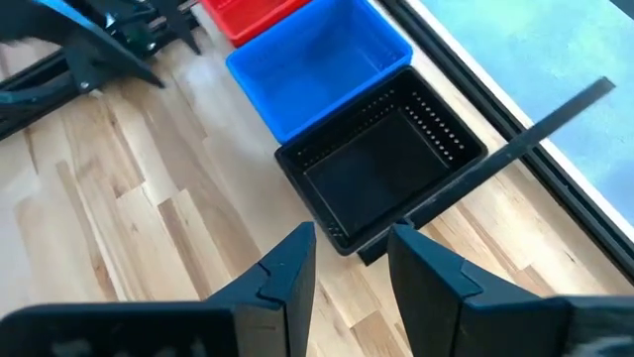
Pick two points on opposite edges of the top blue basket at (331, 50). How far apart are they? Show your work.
Actual size ≈ 15.5 cm
Opposite edges: (251, 102), (383, 17)
Apparent size = √((383 - 251)² + (102 - 17)²) = 157 px
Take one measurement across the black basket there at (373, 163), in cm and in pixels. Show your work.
Actual size ≈ 15.7 cm
Opposite edges: (308, 207), (452, 111)
Apparent size = √((452 - 308)² + (207 - 111)²) = 173 px
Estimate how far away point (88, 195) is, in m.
0.420
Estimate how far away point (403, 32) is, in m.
0.441
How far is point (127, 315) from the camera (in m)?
0.034
